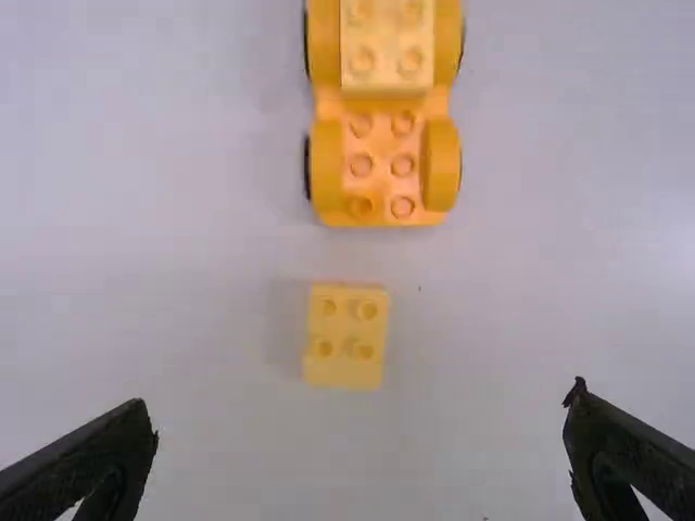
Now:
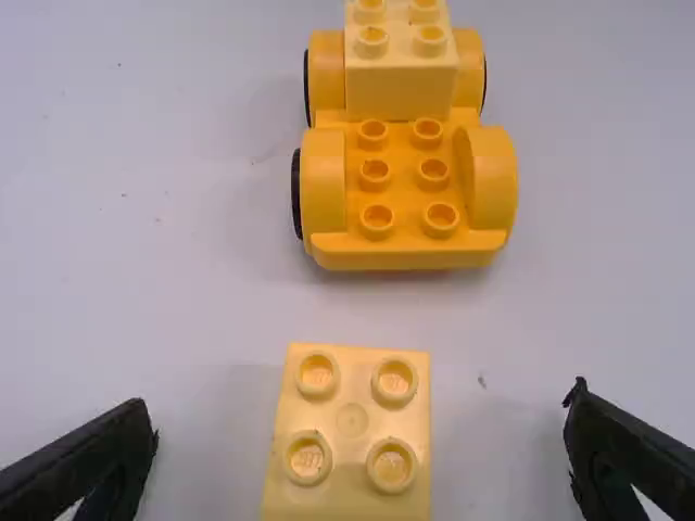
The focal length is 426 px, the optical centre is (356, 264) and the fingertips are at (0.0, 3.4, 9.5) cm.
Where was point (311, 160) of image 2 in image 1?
[318, 158]
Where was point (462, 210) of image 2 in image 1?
[419, 196]
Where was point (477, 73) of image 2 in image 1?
[453, 49]
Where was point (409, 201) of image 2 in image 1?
[385, 186]
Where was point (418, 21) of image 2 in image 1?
[405, 28]
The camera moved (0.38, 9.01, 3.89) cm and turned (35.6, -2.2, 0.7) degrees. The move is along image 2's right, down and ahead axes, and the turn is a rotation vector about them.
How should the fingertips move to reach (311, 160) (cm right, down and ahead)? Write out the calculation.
Match in image 1: (318, 158)
Lens distortion: small
Corrected for the turn = (318, 158) rotated by (-35.6, 2.2, -0.7) degrees = (334, 433)
Disparity in y = 433 - 160 = 273 px
Pixels from centre = 433 - 264 = 169 px
Depth = (focal length * move down - pixels from centre * move ahead) / disparity = (426 * 9.01 - 169 * 3.89) / 273 = (3838.26 - 657.41) / 273 = 3180.85 / 273 = 11.7 cm
Right of the camera = (x - centre x) * depth / focal length = (311 - 356) * 11.7 / 426 = -1.2 cm
Down from the camera = (y - centre y) * depth / focal length = (160 - 264) * 11.7 / 426 = -2.9 cm
Offset = (right, down, depth) - fingertips = (-1.2, -2.9, 11.7) - (0.0, 3.4, 9.5) = (-1.2, -6.3, 2.2) cm
If I closed now, would that point be between the fingertips? no
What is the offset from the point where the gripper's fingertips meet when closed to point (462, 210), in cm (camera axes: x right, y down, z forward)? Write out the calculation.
Match in image 1: (419, 196)
Lens distortion: small
Corrected for the turn = (419, 196) rotated by (-35.6, 2.2, -0.7) degrees = (445, 476)
Disparity in y = 476 - 210 = 266 px
Pixels from centre = 476 - 264 = 212 px
Depth = (focal length * move down - pixels from centre * move ahead) / disparity = (426 * 9.01 - 212 * 3.89) / 266 = (3838.26 - 824.68) / 266 = 3013.58 / 266 = 11.3 cm
Right of the camera = (x - centre x) * depth / focal length = (462 - 356) * 11.3 / 426 = 2.8 cm
Down from the camera = (y - centre y) * depth / focal length = (210 - 264) * 11.3 / 426 = -1.4 cm
Offset = (right, down, depth) - fingertips = (2.8, -1.4, 11.3) - (0.0, 3.4, 9.5) = (2.8, -4.8, 1.8) cm
If I closed now, would that point be between the fingertips? no
